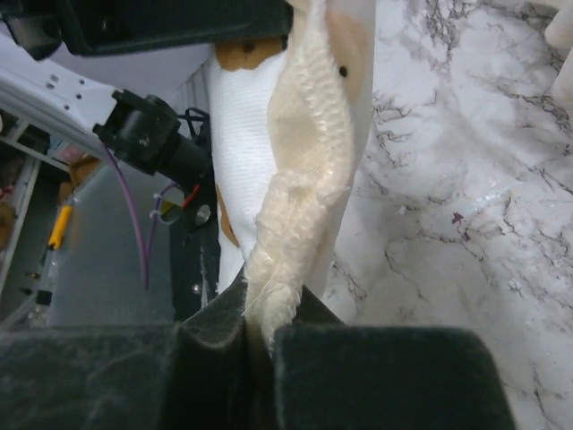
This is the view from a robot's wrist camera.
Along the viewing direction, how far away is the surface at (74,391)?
3.0cm
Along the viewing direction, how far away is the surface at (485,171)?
26.7cm
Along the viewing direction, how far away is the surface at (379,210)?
31.3cm
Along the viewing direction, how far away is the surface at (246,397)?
6.5cm
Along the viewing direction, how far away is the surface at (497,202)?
25.3cm
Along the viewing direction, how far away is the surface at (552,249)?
22.1cm
